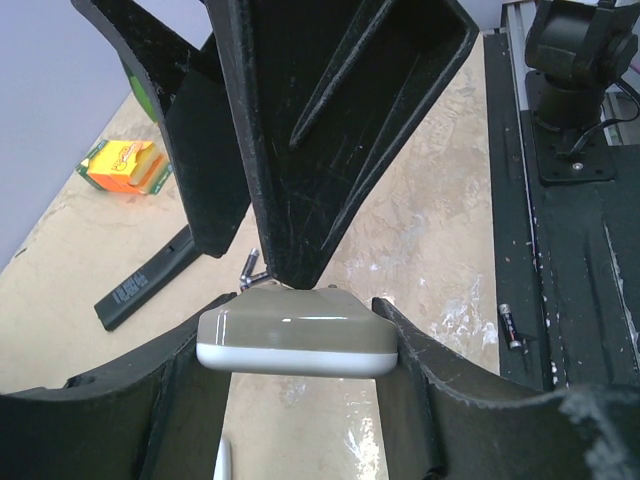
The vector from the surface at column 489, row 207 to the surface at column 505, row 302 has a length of 11.3 cm.
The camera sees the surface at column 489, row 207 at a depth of 42.8 cm.
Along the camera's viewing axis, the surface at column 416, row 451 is 8.0 cm out.
